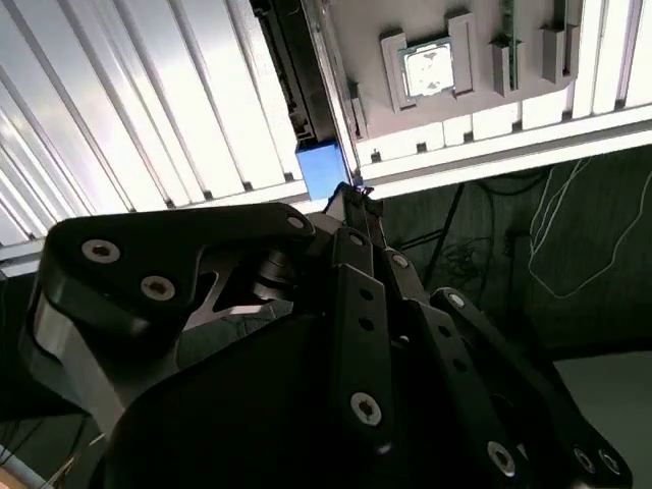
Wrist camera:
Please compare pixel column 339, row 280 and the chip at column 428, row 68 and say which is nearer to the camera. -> Pixel column 339, row 280
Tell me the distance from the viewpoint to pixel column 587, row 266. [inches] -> 56.0 inches
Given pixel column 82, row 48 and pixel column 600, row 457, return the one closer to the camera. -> Pixel column 600, row 457
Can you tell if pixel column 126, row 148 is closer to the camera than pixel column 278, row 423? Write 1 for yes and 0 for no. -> 0
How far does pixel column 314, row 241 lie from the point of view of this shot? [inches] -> 4.7 inches
